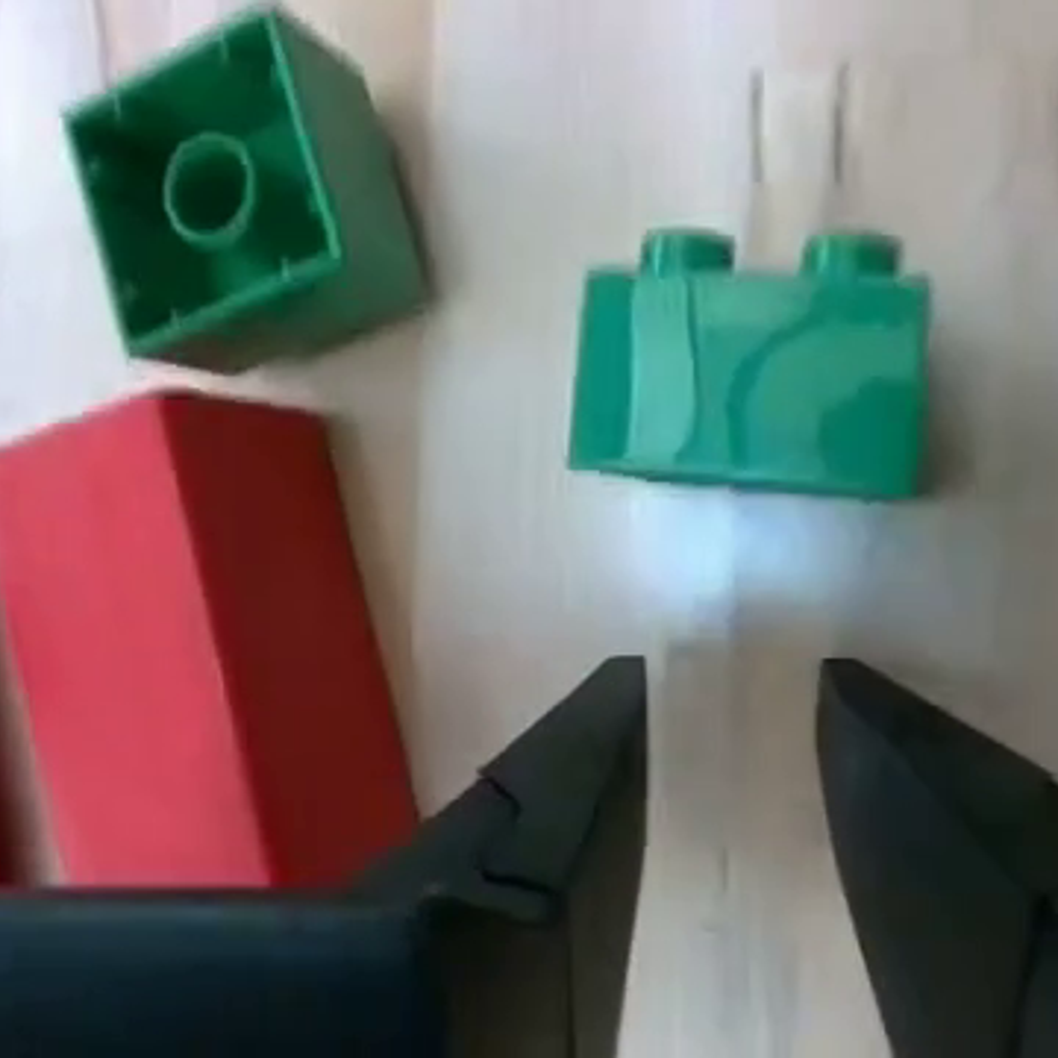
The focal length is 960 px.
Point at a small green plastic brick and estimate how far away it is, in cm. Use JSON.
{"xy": [230, 148], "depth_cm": 11.2}
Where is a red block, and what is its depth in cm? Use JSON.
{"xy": [218, 750], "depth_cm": 10.4}
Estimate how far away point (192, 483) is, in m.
0.107
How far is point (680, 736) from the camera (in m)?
0.120
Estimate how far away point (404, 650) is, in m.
0.130
